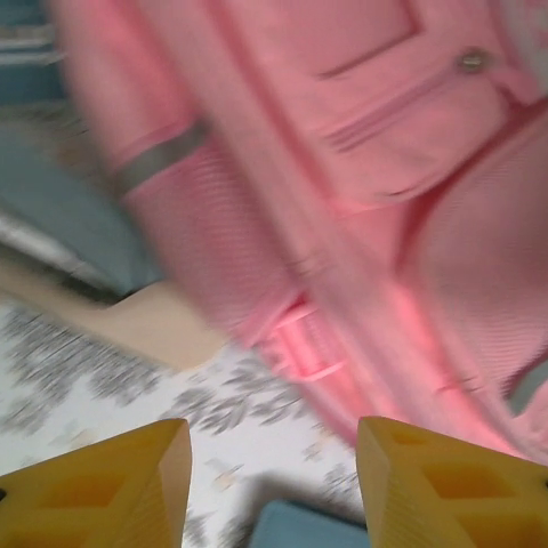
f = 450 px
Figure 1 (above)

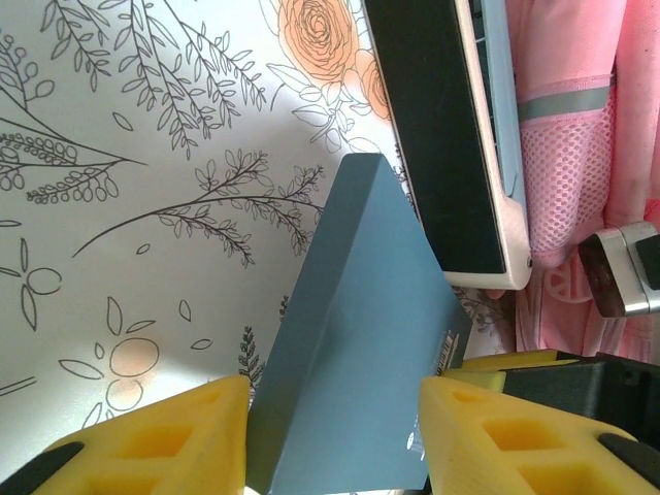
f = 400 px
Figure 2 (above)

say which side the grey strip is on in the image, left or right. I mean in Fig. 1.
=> left
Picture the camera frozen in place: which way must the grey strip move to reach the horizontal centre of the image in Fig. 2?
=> left
